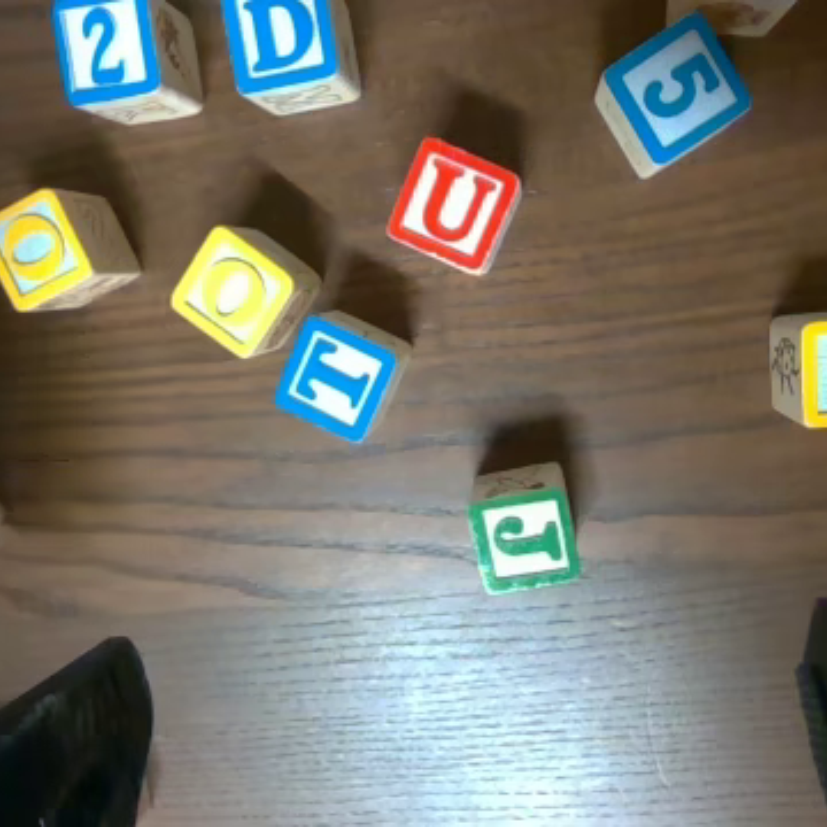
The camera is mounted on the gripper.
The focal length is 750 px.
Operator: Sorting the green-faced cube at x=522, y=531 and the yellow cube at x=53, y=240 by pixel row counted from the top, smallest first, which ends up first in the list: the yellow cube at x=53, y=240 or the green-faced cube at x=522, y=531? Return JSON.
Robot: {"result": "the yellow cube"}
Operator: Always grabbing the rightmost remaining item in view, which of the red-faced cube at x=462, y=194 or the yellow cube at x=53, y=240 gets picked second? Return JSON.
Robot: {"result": "the yellow cube"}
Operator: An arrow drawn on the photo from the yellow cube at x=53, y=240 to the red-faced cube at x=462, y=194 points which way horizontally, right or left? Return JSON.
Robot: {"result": "right"}
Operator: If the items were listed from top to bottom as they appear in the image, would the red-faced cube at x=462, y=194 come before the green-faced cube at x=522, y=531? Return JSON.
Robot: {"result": "yes"}
